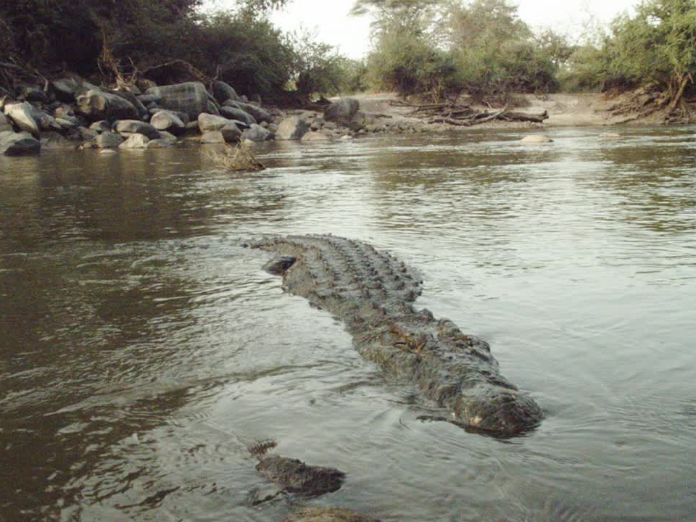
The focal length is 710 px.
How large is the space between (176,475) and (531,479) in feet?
4.53

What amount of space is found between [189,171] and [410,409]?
13.3 meters

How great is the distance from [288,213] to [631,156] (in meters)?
10.4

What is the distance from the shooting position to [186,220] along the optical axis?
9197mm

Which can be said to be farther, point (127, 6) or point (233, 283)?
point (127, 6)

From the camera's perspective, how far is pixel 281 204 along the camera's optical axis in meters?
10.8

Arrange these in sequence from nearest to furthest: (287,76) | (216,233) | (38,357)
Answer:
(38,357)
(216,233)
(287,76)

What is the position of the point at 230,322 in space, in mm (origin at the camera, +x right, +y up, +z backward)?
(-801, -424, -4818)

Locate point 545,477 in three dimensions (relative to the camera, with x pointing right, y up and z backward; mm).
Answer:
(756, -828, -2702)

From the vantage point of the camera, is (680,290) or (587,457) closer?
(587,457)

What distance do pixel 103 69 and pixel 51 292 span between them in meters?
31.0

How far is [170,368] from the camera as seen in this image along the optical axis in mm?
3979

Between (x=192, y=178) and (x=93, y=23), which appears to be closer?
(x=192, y=178)

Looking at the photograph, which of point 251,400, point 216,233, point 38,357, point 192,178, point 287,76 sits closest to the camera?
point 251,400

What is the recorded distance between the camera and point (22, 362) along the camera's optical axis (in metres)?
4.07

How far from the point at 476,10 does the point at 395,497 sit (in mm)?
60186

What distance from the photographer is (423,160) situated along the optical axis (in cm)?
1797

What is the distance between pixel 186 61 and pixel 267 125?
546cm

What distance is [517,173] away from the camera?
45.7 feet

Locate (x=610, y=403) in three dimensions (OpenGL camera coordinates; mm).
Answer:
(1248, -678, -3361)

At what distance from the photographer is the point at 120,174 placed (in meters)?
15.2

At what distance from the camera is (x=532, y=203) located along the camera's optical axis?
32.1 feet

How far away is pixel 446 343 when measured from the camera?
3.88 metres
